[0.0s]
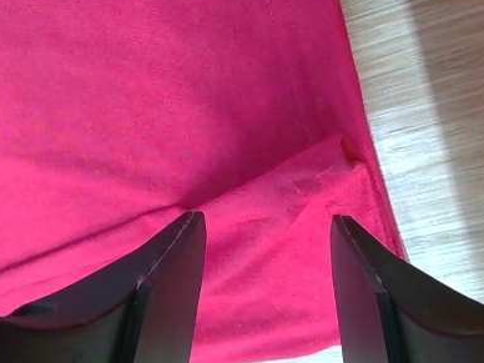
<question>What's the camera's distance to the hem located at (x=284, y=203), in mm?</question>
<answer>roughly 177mm</answer>
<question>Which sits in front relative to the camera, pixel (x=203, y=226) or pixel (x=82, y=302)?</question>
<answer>pixel (x=82, y=302)</answer>
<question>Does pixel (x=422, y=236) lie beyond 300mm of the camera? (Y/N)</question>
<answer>N</answer>
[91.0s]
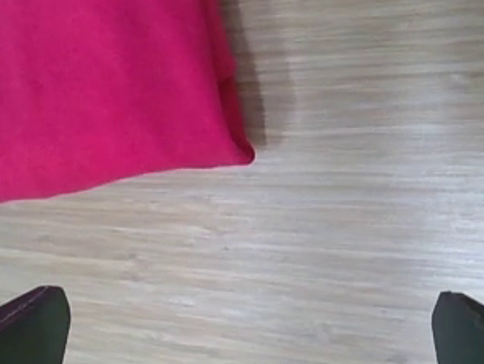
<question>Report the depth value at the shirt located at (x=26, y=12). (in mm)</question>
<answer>roughly 292mm</answer>
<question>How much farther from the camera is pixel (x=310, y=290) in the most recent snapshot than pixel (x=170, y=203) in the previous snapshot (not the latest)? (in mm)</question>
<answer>85mm</answer>
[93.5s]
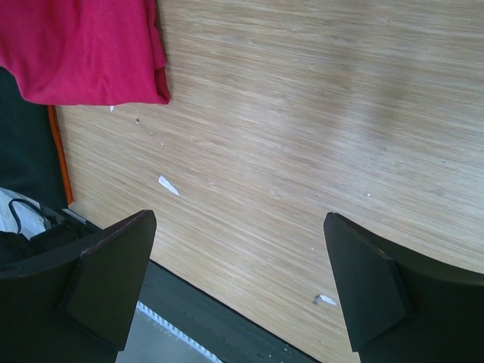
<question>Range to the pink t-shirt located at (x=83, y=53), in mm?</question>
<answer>roughly 331mm</answer>
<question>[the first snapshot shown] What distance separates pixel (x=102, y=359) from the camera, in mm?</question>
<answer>roughly 66mm</answer>
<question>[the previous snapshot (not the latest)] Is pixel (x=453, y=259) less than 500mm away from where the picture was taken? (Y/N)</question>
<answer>Y</answer>
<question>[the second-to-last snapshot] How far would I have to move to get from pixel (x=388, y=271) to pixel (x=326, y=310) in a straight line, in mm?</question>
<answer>roughly 37mm</answer>
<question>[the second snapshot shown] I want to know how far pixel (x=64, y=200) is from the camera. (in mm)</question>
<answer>roughly 345mm</answer>
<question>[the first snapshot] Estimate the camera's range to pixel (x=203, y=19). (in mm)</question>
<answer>roughly 165mm</answer>
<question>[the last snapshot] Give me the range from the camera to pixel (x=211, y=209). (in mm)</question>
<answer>roughly 351mm</answer>
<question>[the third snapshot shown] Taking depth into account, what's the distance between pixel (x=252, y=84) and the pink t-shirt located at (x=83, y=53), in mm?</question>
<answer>roughly 206mm</answer>
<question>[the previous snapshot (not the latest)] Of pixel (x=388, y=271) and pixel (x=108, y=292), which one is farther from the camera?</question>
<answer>pixel (x=108, y=292)</answer>
